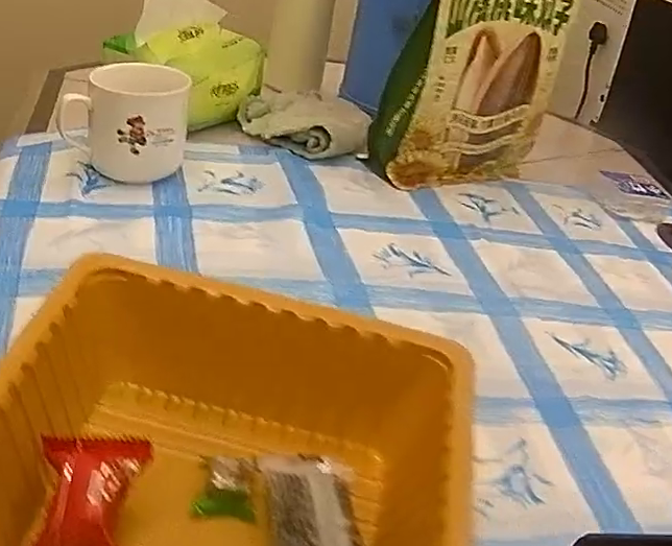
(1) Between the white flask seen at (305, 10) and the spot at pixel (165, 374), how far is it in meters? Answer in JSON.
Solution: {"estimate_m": 0.551}
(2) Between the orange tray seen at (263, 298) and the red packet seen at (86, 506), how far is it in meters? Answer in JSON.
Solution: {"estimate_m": 0.146}
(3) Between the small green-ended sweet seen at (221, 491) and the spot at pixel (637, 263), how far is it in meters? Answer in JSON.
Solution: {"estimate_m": 0.505}
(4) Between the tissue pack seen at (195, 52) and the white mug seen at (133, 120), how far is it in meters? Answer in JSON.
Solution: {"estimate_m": 0.159}
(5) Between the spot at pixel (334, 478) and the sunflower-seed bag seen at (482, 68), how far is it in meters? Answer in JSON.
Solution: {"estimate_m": 0.444}
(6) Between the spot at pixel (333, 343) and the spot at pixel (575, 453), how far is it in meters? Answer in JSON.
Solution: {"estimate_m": 0.171}
